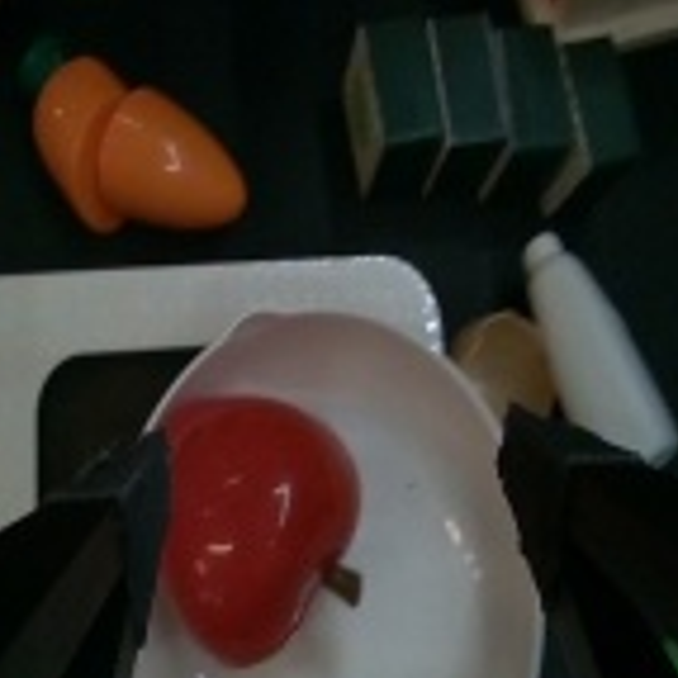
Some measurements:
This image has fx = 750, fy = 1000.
The apple at 258,523 sits 17.9 cm from the camera.
Pixel 391,372 sits 21.4 cm from the camera.
Pixel 419,253 sits 26.8 cm from the camera.
Pixel 154,376 sits 23.7 cm from the camera.
Pixel 301,215 sits 26.4 cm from the camera.
Pixel 381,557 sits 21.7 cm from the camera.
In camera coordinates, pixel 267,580 has a depth of 17.9 cm.
Pixel 320,533 has a depth from the camera of 18.5 cm.
